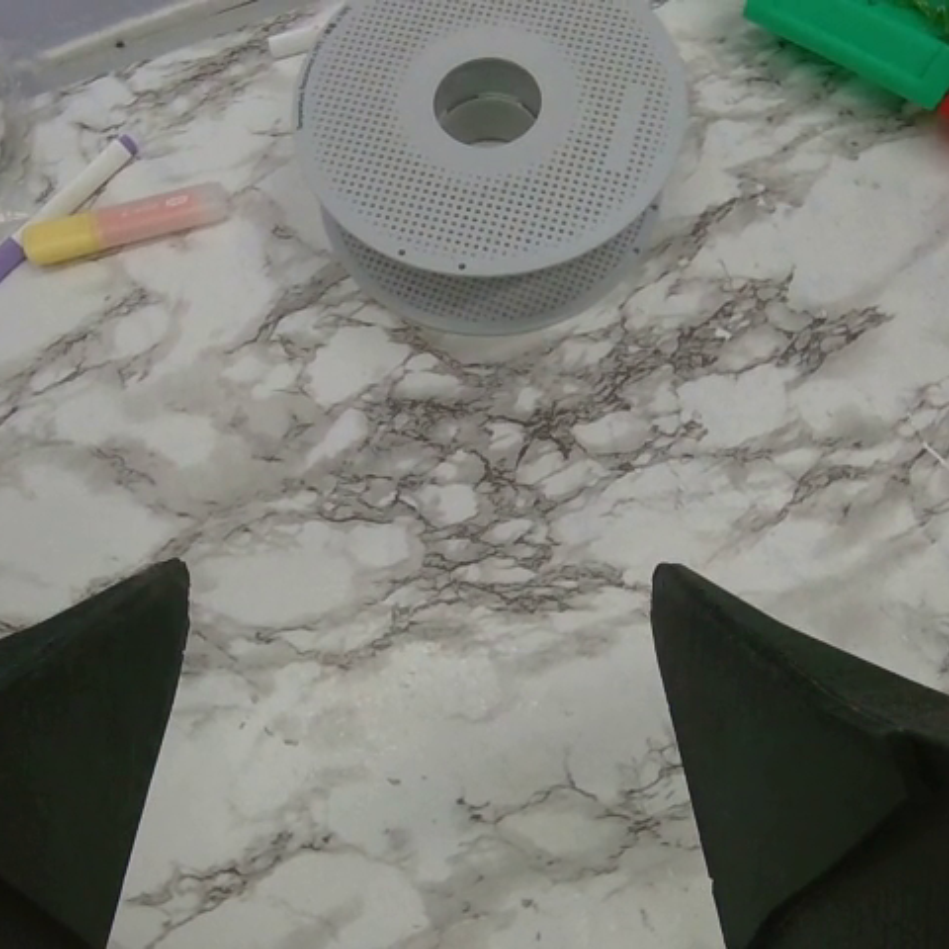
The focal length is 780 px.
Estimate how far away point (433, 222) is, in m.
0.373
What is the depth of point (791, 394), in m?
0.409
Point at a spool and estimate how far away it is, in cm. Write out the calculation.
Location: (489, 147)
Edges: (303, 167), (673, 167)
Apparent span = 673 - 303 = 370 px
Real span ≈ 18.1 cm
Depth = focal length × real span / apparent span = 780 × 18.1 / 370 = 38.2 cm
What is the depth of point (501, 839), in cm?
36.2
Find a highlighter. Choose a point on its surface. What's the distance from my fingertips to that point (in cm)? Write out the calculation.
Where the fingertips would meet: pixel (418, 582), depth ≈ 14.9 cm
Highlighter: pixel (84, 236), depth ≈ 44.3 cm
Forward = object depth - fingertip depth = 44.3 - 14.9 = 29.4 cm
Right of the fingertips ≈ -20.6 cm
Down from the fingertips ≈ -16.2 cm
Straight-line distance = √(forward² + right² + down²) = √(29.4² + (-20.6)² + (-16.2)²) = 39.4 cm
